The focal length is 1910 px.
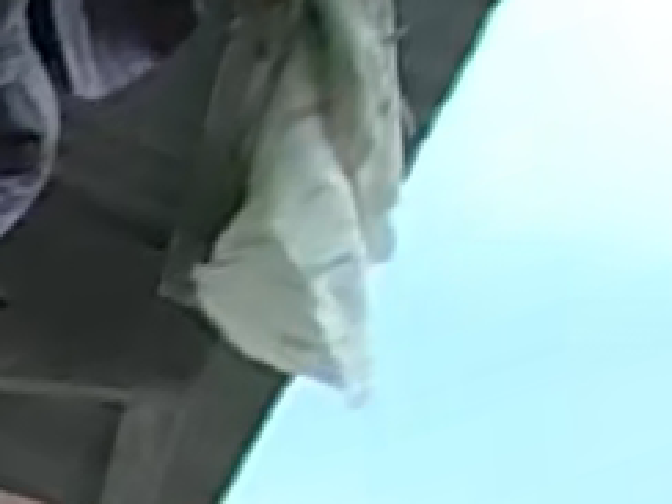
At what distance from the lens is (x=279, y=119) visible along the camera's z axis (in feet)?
3.630

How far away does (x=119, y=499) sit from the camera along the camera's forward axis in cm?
272.8

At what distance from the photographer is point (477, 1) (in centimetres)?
146.0

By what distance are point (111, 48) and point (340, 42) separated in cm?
37.9

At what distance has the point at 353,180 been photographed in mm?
1131

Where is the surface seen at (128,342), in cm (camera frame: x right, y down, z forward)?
(-20.7, 9.1, 190.9)

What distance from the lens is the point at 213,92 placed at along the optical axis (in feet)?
5.478

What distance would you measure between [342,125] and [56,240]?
0.815 meters

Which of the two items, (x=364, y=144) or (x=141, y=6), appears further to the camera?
(x=364, y=144)

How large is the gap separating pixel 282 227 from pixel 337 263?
3.6 cm

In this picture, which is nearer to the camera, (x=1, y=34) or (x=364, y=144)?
(x=1, y=34)

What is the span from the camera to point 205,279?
110.7cm

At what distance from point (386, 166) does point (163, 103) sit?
634 mm

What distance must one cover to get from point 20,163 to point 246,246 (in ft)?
1.309

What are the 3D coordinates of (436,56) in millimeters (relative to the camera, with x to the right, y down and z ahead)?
(78, -153, 1532)

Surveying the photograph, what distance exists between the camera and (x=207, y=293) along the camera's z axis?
1.114 meters

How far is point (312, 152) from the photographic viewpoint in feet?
3.561

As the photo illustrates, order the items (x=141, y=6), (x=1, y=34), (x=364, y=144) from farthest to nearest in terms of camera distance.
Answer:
1. (x=364, y=144)
2. (x=141, y=6)
3. (x=1, y=34)

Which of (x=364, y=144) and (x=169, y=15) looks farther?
(x=364, y=144)

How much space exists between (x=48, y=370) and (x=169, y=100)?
36.8cm

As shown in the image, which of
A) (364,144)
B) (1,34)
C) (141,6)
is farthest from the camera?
(364,144)

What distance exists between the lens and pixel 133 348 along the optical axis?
1911 mm

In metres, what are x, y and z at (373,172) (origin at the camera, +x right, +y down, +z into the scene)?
(0.021, -0.047, 1.135)
